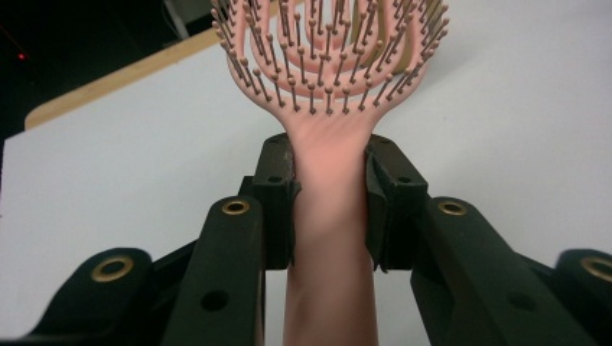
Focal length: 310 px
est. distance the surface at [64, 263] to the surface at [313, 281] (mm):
213
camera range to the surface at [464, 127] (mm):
235
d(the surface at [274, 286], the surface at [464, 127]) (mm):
178
